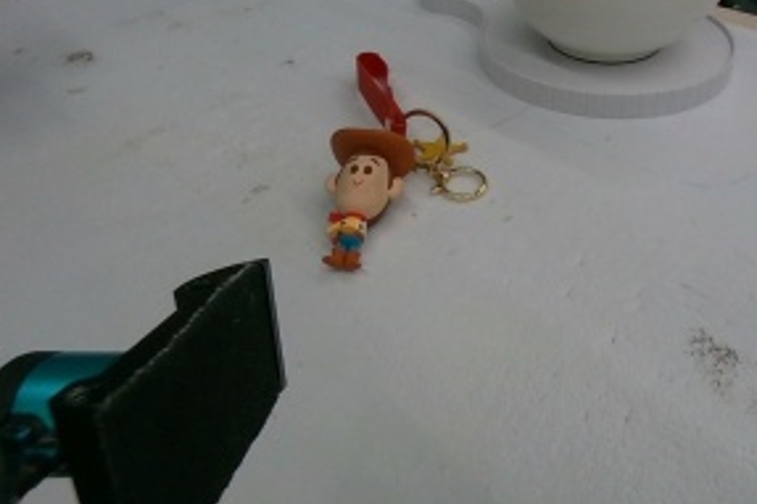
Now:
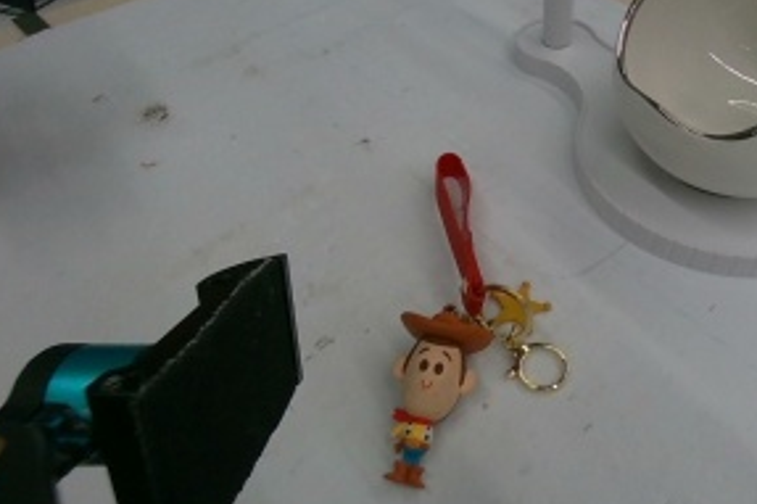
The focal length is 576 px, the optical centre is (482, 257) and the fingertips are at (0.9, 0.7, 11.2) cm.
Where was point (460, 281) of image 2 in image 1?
[382, 124]
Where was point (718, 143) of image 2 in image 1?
out of view
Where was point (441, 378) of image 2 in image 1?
[371, 177]
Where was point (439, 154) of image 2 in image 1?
[359, 54]
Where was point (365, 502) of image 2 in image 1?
[307, 287]
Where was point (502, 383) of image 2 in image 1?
[428, 199]
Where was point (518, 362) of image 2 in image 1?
[441, 182]
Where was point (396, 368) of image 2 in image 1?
[328, 184]
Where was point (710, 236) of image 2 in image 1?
[600, 86]
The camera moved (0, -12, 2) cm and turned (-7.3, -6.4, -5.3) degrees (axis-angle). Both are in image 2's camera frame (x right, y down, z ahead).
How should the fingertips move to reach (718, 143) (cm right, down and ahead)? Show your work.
Same point in image 1: out of view, so can't triangulate
Depth by eye: about 24.7 cm
Right of the camera = (x - centre x) * depth / focal length = (718 - 482) * 24.7 / 576 = 10.1 cm
Down from the camera = (y - centre y) * depth / focal length = (143 - 257) * 24.7 / 576 = -4.9 cm
From the fingertips = (right, down, depth) - fingertips = (10.1, -4.9, 24.7) - (0.9, 0.7, 11.2) = (9.2, -5.6, 13.5) cm
If I closed now, would that point be between the fingertips? no
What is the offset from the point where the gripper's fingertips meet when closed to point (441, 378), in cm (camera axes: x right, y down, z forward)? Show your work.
Same point in image 1: (371, 177)
Lens distortion: small
With the camera's turn undone = (371, 177) rotated by (7.3, 6.4, 5.3) degrees = (446, 95)
Shift in y = 95 - 378 = -283 px
Pixels from centre = 95 - 257 = -162 px
Depth = (focal length * move down - pixels from centre * move ahead) / shift = (576 * (-12) - (-162) * 2) / (-283) = (-6912 - (-324)) / (-283) = -6588 / (-283) = 23.3 cm
Right of the camera = (x - centre x) * depth / focal length = (441 - 482) * 23.3 / 576 = -1.7 cm
Down from the camera = (y - centre y) * depth / focal length = (378 - 257) * 23.3 / 576 = 4.9 cm
From the fingertips = (right, down, depth) - fingertips = (-1.7, 4.9, 23.3) - (0.9, 0.7, 11.2) = (-2.6, 4.2, 12.1) cm
If I closed now, would that point be between the fingertips? no
